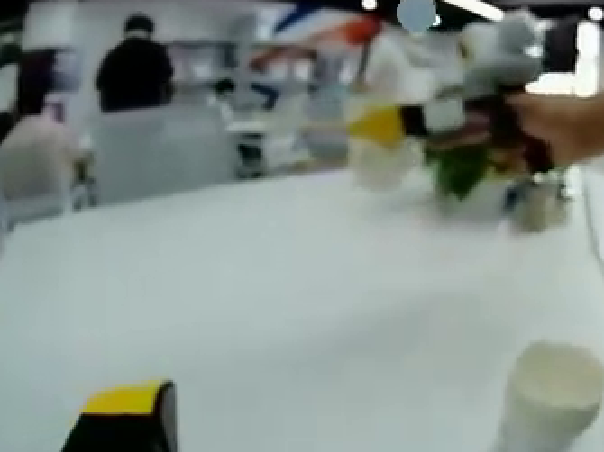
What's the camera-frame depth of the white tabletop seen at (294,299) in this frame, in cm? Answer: Its depth is about 53.5 centimetres.
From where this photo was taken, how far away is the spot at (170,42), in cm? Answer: Estimated at 448.6 centimetres.
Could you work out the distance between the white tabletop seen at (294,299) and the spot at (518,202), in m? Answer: Estimated: 0.615 metres.
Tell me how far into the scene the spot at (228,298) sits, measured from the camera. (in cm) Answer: I'd say 54.2 centimetres.
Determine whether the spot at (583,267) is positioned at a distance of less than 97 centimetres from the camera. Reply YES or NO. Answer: YES
